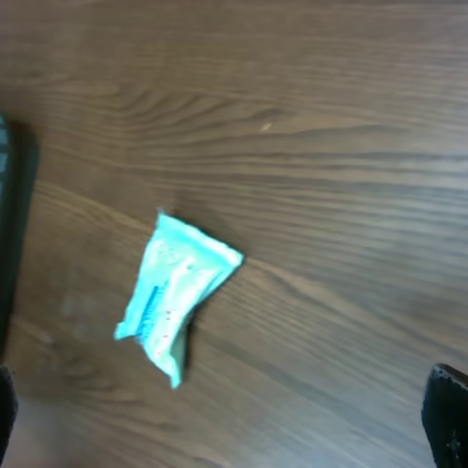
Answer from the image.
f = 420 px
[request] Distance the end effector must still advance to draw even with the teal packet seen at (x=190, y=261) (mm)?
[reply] 222 millimeters
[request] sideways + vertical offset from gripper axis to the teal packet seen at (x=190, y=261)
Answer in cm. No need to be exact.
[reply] 2 centimeters left, 9 centimeters down
